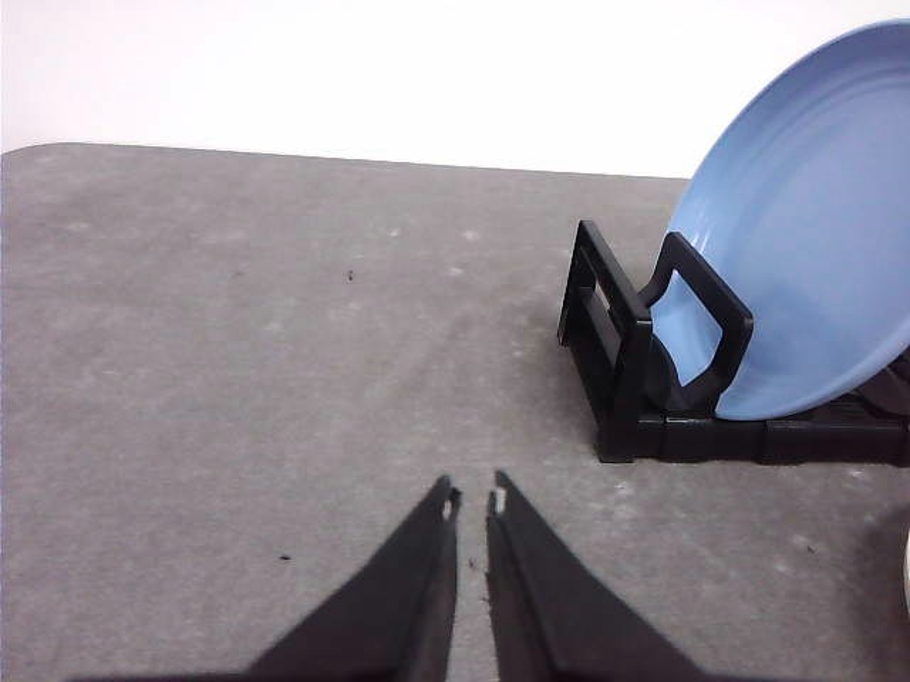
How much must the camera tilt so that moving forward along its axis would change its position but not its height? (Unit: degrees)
approximately 31°

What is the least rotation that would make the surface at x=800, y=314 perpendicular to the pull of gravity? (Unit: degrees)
approximately 70°

